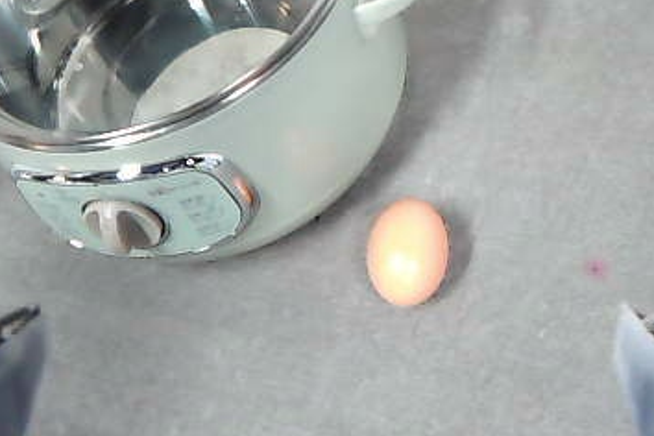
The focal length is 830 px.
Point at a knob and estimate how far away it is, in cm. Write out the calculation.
Position in the image: (128, 228)
Endpoints: (89, 228), (165, 228)
Apparent size = 165 − 89 = 76 px
Physical size ≈ 3.9 cm
Distance from the camera = focal length × physical size ÷ apparent size = 830 × 3.9 ÷ 76 = 42.6 cm
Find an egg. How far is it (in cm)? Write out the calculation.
Position in the image: (407, 254)
Endpoints: (407, 198), (407, 305)
Apparent size = 305 − 198 = 107 px
Physical size ≈ 5.6 cm
Distance from the camera = focal length × physical size ÷ apparent size = 830 × 5.6 ÷ 107 = 43.4 cm
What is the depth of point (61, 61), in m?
0.514
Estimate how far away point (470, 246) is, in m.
0.454
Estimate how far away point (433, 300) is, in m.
0.442
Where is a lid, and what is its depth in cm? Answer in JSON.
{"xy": [108, 56], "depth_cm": 54.0}
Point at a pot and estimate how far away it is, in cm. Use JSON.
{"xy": [133, 157], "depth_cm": 38.2}
